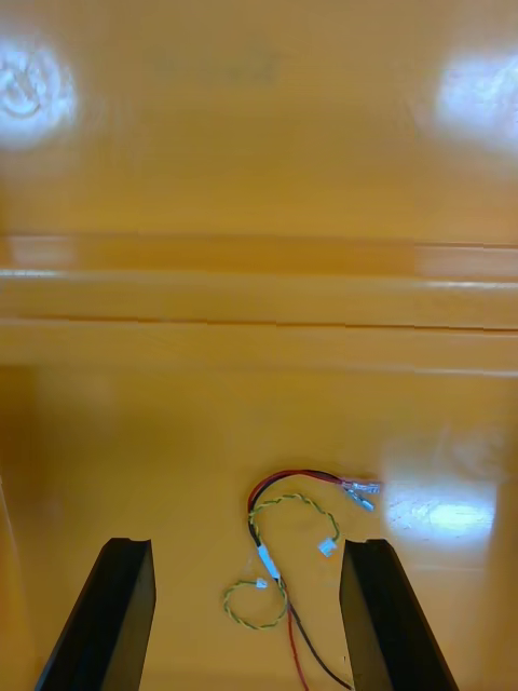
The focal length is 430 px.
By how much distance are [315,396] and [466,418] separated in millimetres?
75

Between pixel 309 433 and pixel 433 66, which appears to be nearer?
pixel 433 66

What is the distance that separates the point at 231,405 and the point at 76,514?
11.1cm

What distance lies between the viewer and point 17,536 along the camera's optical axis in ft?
0.789

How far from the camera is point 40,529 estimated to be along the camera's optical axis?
239 millimetres

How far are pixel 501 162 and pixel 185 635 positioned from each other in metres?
0.306

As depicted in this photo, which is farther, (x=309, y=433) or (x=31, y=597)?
(x=31, y=597)

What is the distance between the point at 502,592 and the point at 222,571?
0.162m

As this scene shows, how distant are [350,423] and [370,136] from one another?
0.130 m

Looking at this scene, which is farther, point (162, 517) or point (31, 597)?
point (31, 597)

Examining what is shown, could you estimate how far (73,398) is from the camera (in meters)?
0.212

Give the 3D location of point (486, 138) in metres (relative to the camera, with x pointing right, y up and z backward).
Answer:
(0.095, 0.083, -0.168)

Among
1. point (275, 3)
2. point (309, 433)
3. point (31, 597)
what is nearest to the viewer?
point (275, 3)

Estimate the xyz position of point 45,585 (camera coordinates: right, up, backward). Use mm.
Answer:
(-122, -144, -253)

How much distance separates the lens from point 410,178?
0.174 m

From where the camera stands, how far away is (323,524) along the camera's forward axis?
0.231 m

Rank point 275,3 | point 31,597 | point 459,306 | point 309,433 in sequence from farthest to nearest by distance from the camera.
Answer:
point 31,597, point 309,433, point 275,3, point 459,306

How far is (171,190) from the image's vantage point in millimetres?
179

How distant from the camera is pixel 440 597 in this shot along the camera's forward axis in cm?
24.6

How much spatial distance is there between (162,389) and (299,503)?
96 millimetres

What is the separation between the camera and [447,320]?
0.126 metres

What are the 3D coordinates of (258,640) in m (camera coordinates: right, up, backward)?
(0.005, -0.184, -0.262)

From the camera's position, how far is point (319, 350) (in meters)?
0.131
